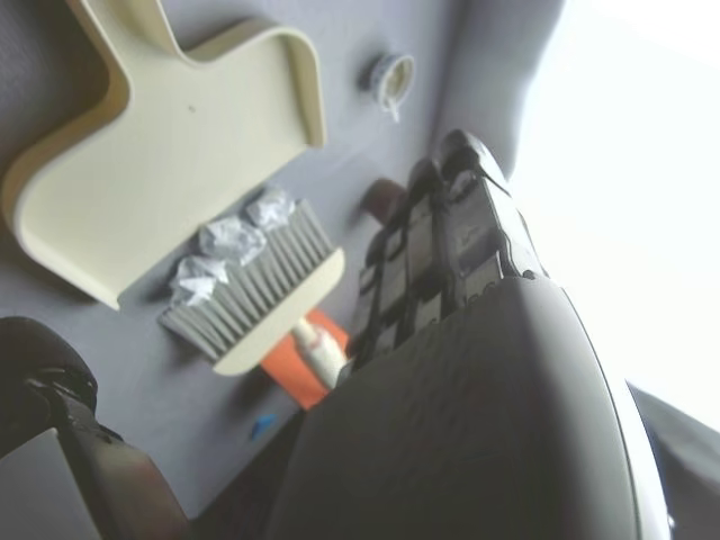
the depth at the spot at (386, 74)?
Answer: 28.1 cm or so.
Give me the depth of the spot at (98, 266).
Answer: Maybe 20.9 cm.
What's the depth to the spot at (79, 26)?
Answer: It's about 13.7 cm away.
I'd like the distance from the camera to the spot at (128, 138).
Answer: 17.9 cm.
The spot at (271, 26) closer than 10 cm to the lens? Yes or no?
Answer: No
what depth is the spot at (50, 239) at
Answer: It's about 17.8 cm away.
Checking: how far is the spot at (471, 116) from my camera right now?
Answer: It's about 41.8 cm away.
